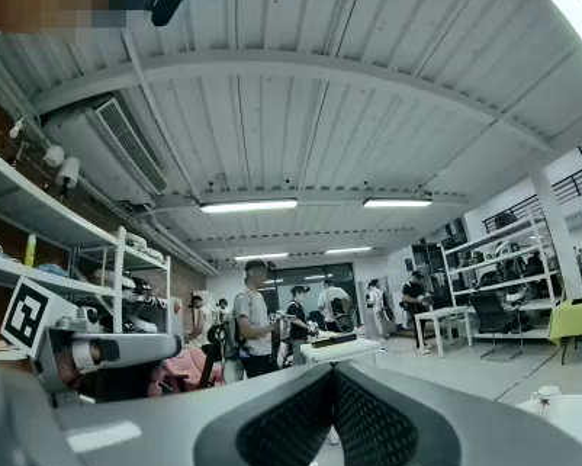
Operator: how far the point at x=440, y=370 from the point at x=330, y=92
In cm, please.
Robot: 365.1 centimeters
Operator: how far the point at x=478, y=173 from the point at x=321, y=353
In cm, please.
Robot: 375.9 centimeters
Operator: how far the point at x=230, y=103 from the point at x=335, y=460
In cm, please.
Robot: 311.3 centimeters
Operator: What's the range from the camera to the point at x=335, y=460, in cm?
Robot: 113.7 centimeters
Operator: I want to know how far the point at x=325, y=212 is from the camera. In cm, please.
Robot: 406.5 centimeters
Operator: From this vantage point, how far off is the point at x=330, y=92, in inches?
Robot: 70.5 inches
